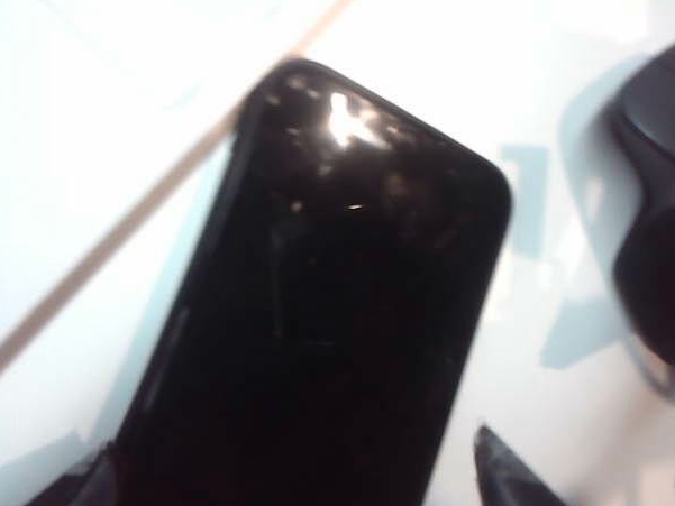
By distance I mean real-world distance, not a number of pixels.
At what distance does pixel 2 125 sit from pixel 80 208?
0.81 inches

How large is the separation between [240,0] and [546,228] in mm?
117

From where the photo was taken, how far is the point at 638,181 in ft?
0.611

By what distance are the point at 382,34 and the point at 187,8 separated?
0.052 meters

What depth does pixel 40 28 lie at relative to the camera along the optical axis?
0.327ft

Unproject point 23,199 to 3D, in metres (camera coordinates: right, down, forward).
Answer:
(-0.062, -0.011, 0.102)

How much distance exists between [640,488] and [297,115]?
201mm

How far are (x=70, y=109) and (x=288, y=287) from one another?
0.198ft

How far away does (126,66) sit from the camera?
0.351 feet

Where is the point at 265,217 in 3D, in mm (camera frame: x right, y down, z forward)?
(-17, -9, 122)

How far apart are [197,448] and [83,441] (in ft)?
0.081

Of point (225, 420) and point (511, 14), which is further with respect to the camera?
point (511, 14)

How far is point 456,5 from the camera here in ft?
0.478

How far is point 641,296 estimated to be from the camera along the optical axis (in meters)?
0.180

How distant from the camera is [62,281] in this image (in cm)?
10.8

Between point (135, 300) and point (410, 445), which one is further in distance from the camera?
point (410, 445)

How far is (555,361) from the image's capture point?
17.7 centimetres

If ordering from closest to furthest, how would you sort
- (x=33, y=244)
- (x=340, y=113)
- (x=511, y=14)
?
1. (x=33, y=244)
2. (x=340, y=113)
3. (x=511, y=14)

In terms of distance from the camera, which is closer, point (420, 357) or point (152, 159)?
point (152, 159)

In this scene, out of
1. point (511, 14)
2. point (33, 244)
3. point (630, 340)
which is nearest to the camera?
point (33, 244)

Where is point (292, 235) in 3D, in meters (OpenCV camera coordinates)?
(-0.011, -0.004, 0.125)

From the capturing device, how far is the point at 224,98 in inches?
4.58

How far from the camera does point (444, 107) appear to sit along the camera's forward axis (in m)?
0.148
